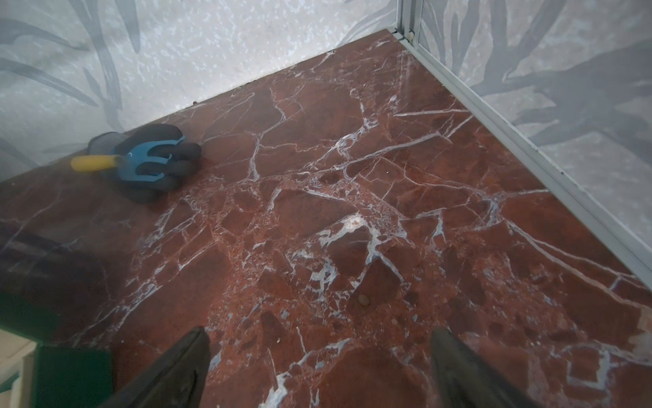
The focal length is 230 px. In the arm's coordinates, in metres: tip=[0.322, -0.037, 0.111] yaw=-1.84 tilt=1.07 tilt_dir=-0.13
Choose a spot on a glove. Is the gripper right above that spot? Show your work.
Glove: at (168, 182)
Where the gripper would land: (351, 353)
Gap right in the image ≈ -0.226 m
Gap up in the image ≈ 0.179 m
Image right, in the arm's axes = (cos(yaw), sin(yaw)) = (cos(-1.84), sin(-1.84)) = (-0.266, -0.964)
Image up, in the arm's axes = (-sin(yaw), cos(yaw)) = (0.964, -0.266)
Move = gap right · image right + gap up · image up = -0.226 · (-0.266, -0.964) + 0.179 · (0.964, -0.266) = (0.233, 0.170) m
New position = tip + move = (0.322, -0.037) + (0.233, 0.170) = (0.555, 0.133) m
Length of the move = √(0.233² + 0.170²) = 0.288 m
Lined up (within 0.02 m)? 0.288 ≥ 0.02, so no
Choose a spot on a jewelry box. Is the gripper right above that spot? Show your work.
Jewelry box: at (71, 378)
Where the gripper would land: (351, 353)
Gap right in the image ≈ -0.231 m
Gap up in the image ≈ -0.018 m
Image right, in the arm's axes = (cos(yaw), sin(yaw)) = (cos(-1.84), sin(-1.84)) = (-0.266, -0.964)
Image up, in the arm's axes = (-sin(yaw), cos(yaw)) = (0.964, -0.266)
Move = gap right · image right + gap up · image up = -0.231 · (-0.266, -0.964) + (-0.018) · (0.964, -0.266) = (0.044, 0.227) m
New position = tip + move = (0.322, -0.037) + (0.044, 0.227) = (0.366, 0.190) m
Length of the move = √(0.044² + 0.227²) = 0.231 m
Lined up (within 0.02 m)? 0.231 ≥ 0.02, so no
